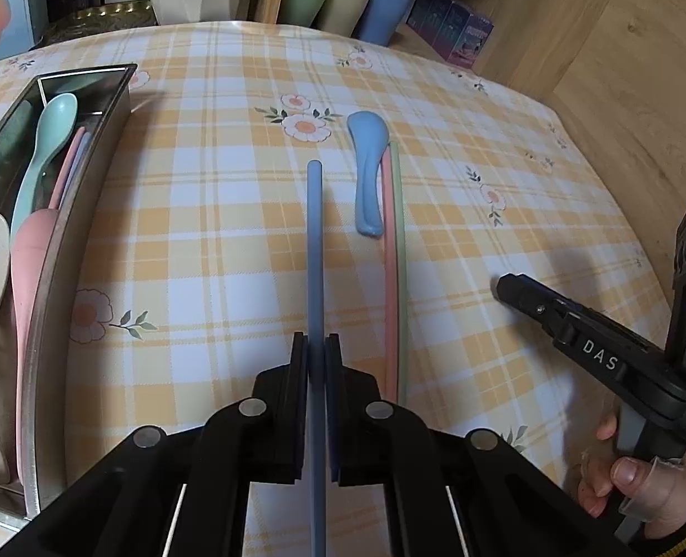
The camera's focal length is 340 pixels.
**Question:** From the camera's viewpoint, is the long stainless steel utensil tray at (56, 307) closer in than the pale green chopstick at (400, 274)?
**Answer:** Yep.

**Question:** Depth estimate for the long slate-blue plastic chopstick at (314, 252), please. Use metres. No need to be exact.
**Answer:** 0.15 metres.

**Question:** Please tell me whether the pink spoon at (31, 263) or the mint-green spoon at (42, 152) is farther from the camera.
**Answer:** The mint-green spoon.

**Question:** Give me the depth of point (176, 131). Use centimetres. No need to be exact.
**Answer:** 21 centimetres.

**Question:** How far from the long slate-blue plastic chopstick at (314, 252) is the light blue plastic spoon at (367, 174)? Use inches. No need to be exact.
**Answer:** 4 inches.

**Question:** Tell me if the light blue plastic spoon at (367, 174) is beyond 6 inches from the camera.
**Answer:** Yep.

